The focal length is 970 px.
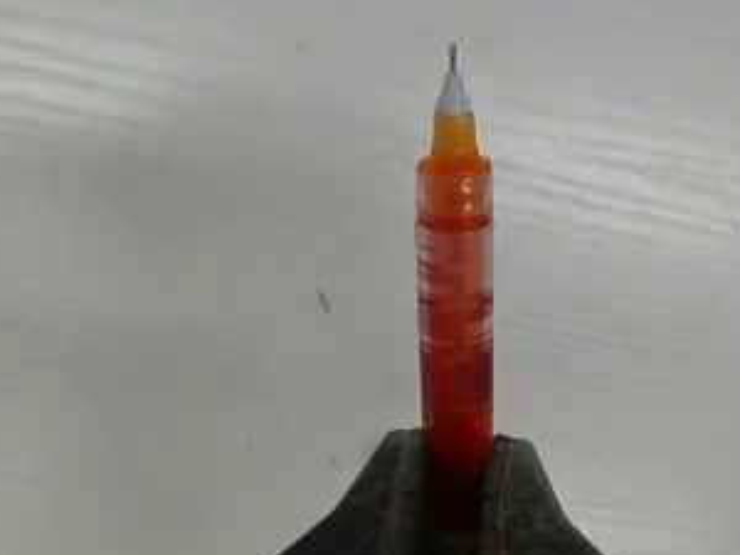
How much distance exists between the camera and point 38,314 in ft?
0.782

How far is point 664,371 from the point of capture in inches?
10.62

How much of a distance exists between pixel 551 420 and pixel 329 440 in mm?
62

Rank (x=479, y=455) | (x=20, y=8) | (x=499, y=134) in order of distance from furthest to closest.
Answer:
(x=499, y=134), (x=20, y=8), (x=479, y=455)

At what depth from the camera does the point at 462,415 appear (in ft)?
0.405

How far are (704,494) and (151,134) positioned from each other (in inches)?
7.25

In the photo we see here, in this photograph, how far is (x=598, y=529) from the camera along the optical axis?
0.892 ft

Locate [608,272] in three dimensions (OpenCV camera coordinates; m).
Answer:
(0.066, -0.001, 0.263)

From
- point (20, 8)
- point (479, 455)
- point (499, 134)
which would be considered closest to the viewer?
point (479, 455)

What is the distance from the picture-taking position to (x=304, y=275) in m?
0.248

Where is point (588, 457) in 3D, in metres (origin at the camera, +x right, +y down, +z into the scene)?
(0.063, 0.052, 0.269)

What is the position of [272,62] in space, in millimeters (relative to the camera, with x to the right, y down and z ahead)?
(-22, -51, 241)

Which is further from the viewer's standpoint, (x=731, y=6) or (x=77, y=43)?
(x=731, y=6)

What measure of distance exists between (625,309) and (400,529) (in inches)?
7.05

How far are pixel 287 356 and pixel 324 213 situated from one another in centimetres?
3.7

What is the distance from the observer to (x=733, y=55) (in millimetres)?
261

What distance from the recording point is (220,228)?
0.798 ft

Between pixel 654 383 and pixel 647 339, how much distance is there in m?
0.013

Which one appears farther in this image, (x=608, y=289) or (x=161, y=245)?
(x=608, y=289)

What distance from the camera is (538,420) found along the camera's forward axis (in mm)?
264

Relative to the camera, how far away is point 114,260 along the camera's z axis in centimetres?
24.0

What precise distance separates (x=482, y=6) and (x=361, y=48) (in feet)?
0.108

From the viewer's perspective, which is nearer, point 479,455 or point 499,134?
point 479,455
